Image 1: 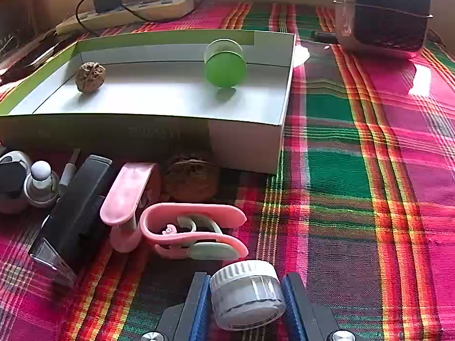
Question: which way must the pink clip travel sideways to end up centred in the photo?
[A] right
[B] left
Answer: [A]

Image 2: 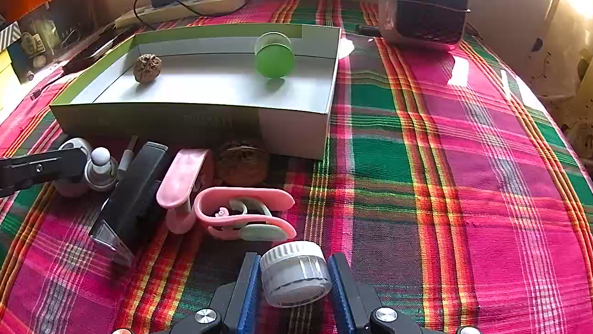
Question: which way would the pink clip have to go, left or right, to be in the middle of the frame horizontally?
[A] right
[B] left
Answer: [A]

